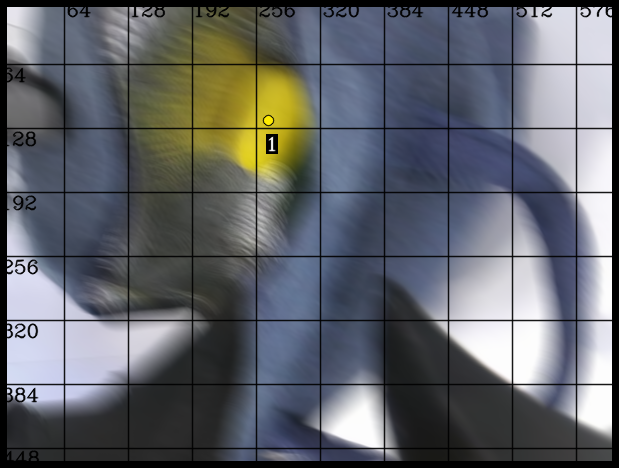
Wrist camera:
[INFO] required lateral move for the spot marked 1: left
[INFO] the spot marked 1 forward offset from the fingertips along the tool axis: 18.3 centimeters
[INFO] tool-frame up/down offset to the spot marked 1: up by 1.0 centimeters
